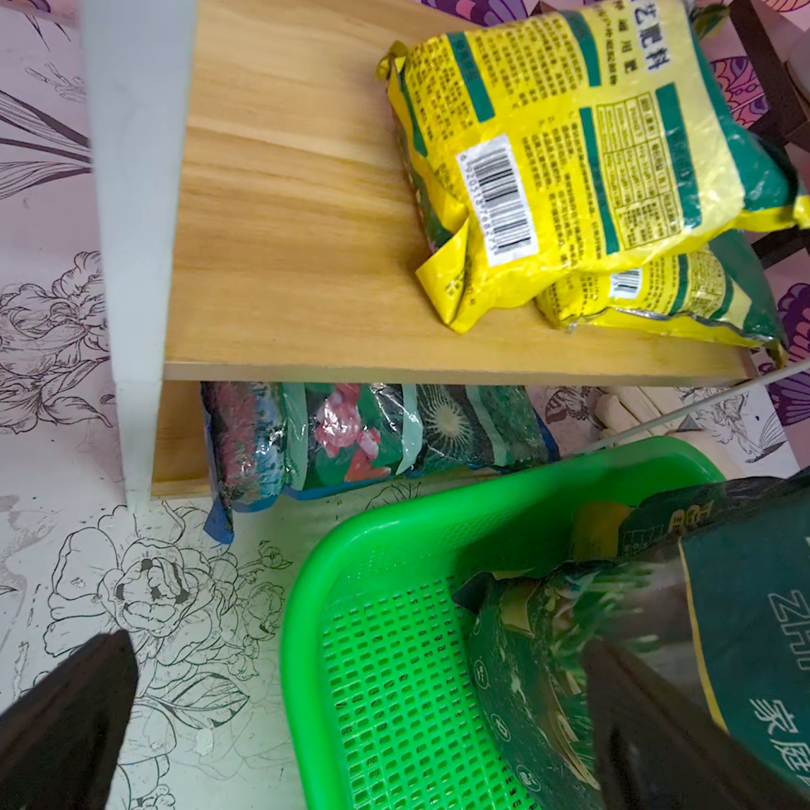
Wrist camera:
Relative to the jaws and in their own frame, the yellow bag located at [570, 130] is 0.070 meters right, 0.090 meters up and 0.114 meters forward.
